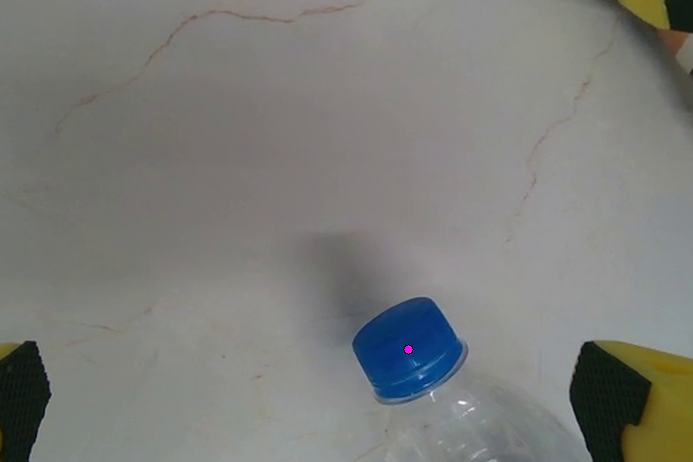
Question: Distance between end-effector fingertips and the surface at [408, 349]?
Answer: 6.9 centimeters

